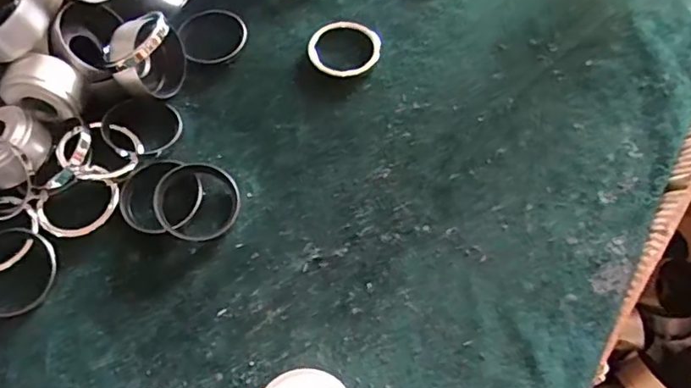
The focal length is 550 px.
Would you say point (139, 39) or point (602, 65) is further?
point (602, 65)

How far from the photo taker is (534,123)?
1.634 ft

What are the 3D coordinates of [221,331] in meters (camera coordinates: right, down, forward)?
(-0.092, 0.102, 0.402)

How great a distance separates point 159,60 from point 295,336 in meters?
0.29

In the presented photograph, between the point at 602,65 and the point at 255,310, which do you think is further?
the point at 602,65

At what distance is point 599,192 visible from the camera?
0.46 metres

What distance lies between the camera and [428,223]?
1.464ft

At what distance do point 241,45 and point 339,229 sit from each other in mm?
216

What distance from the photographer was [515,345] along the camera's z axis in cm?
40.5

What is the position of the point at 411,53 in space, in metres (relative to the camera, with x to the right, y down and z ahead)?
(0.062, -0.134, 0.531)

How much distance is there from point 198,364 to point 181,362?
0.50 inches

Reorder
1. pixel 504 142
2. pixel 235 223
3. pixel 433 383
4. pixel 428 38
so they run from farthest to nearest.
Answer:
1. pixel 428 38
2. pixel 504 142
3. pixel 235 223
4. pixel 433 383

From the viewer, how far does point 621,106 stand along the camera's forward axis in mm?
503

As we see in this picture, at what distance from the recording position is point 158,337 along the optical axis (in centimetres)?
39.9

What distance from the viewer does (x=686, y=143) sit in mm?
490

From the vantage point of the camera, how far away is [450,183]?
46.6 cm

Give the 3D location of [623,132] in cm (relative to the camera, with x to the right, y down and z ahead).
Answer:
(23.8, -5.3, 49.4)

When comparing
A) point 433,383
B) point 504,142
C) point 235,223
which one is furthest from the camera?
point 504,142

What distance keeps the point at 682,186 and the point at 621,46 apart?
0.504 feet

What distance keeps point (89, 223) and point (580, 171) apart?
409 millimetres

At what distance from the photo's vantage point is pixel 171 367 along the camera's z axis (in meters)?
0.39

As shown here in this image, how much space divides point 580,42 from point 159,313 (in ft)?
1.47

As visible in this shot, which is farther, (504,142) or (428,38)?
(428,38)
